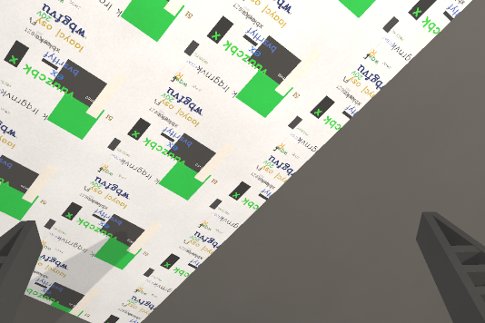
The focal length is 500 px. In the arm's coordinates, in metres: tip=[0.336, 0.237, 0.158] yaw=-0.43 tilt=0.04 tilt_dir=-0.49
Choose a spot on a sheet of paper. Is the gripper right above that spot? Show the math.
Sheet of paper: pixel (173, 73)
Going straight down, the gripper lands at: (220, 105)
Error right in the picture ≈ -0.017 m
Error up in the picture ≈ 0.014 m
Picture right, in the arm's axes = (cos(yaw), sin(yaw)) = (cos(-0.43), sin(-0.43)) = (0.909, -0.417)
Picture up, in the arm's axes = (-sin(yaw), cos(yaw)) = (0.417, 0.909)
Move = error right × picture right + error up × picture up = -0.017 × (0.909, -0.417) + 0.014 × (0.417, 0.909) = (-0.010, 0.020) m
New position = tip + move = (0.336, 0.237) + (-0.010, 0.020) = (0.326, 0.257) m
Length of the move = √((-0.010)² + 0.020²) = 0.022 m
Lined up (within 0.02 m)? 0.022 ≥ 0.02, so no
